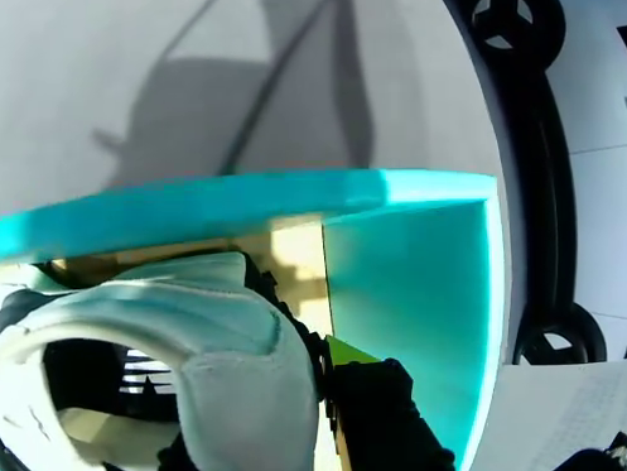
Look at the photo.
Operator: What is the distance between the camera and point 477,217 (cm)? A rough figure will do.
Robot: 7
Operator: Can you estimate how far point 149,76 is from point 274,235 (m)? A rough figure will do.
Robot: 0.16
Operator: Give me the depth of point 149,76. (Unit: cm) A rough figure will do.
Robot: 15
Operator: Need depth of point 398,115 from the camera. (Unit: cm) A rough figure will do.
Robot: 22
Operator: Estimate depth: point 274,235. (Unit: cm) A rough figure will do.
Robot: 18
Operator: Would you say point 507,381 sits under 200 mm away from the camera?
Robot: No
